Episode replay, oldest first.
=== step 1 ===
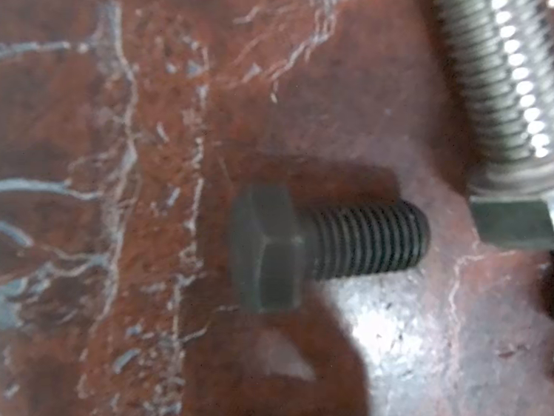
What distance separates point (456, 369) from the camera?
0.104 meters
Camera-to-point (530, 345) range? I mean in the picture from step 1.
0.106 meters
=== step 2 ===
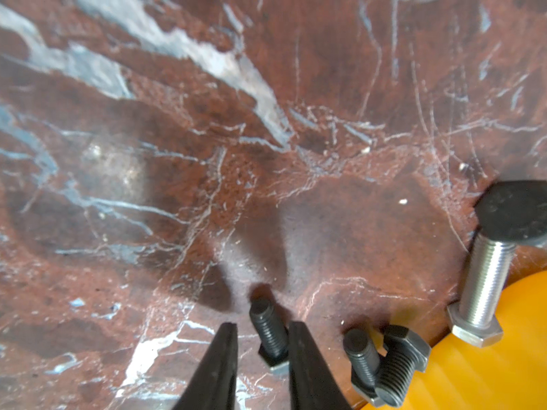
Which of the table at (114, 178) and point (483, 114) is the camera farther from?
point (483, 114)
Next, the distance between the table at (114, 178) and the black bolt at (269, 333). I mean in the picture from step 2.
0.081 meters
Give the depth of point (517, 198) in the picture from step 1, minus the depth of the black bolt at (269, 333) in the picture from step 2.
-0.026 meters
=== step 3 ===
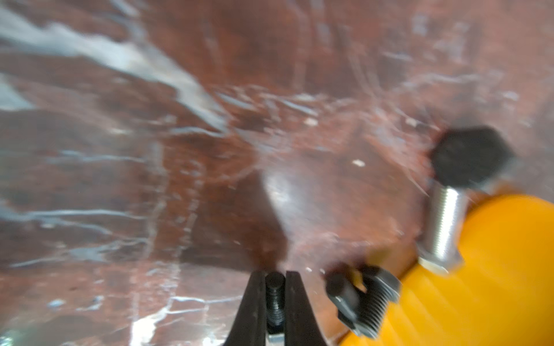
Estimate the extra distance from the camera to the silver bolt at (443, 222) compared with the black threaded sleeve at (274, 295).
0.022 meters
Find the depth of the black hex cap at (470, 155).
0.078 meters
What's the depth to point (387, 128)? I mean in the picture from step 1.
0.086 meters
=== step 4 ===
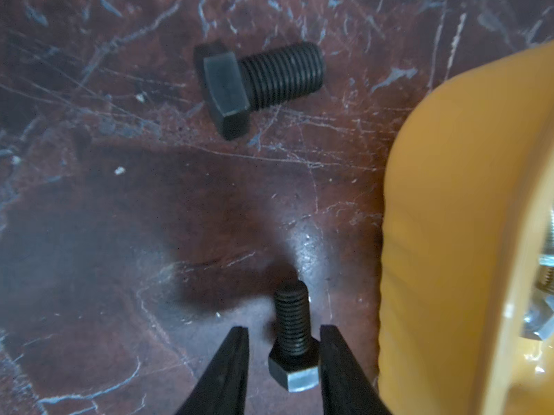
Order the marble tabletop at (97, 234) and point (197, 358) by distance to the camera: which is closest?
the marble tabletop at (97, 234)
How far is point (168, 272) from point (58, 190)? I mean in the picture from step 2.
0.042 meters
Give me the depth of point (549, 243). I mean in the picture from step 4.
0.119 meters
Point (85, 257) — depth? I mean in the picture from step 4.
0.093 meters
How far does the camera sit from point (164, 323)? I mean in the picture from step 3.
0.102 meters
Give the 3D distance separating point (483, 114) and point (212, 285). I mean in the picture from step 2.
0.117 meters
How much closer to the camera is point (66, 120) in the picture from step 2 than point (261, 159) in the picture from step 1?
0.028 meters
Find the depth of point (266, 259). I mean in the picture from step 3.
0.098 meters
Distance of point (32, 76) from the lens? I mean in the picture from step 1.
0.075 meters
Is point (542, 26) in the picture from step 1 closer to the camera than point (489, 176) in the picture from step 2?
yes
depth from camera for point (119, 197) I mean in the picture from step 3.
0.061 meters
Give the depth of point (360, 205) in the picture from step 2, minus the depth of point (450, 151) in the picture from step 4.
0.029 meters
